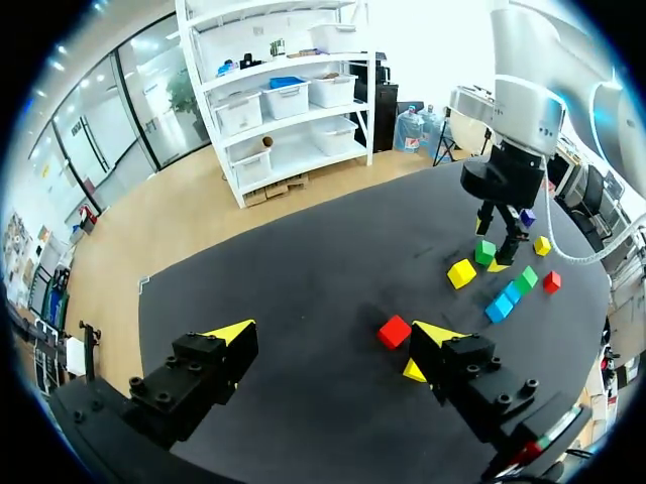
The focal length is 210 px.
- Along the viewing direction, how far away is point 385,75?
A. 10.6 m B. 2.7 m C. 1.4 m D. 5.4 m
- C.
- depth from camera for point 157,306
A. 0.6 m B. 0.3 m
- B.
- closest to cam between point 418,274 and point 162,262?
A. point 418,274 B. point 162,262
- A.
- Depth-wise, which is further back, point 428,93 or point 313,120?
A. point 428,93 B. point 313,120
- A.
- Tell me how far into the scene point 274,76 sits, measured from the camera.
A. 1.8 m B. 1.2 m C. 2.8 m
- B.
- Quick check: how far is point 418,274 from point 313,120?
A. 3.2 m B. 0.8 m C. 1.7 m D. 6.3 m
- C.
